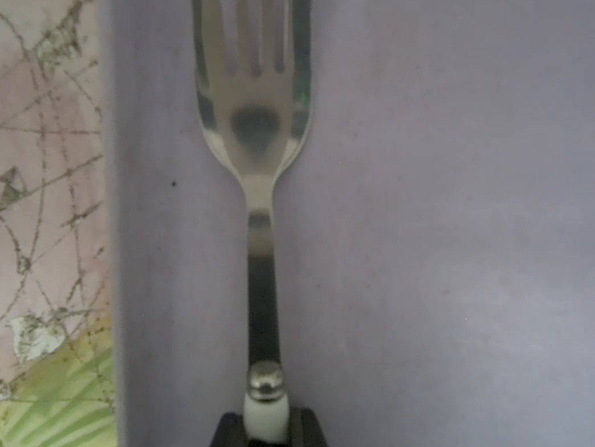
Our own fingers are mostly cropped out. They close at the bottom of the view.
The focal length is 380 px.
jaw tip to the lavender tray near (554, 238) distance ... 76 millimeters.
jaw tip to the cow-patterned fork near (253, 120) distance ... 71 millimeters.
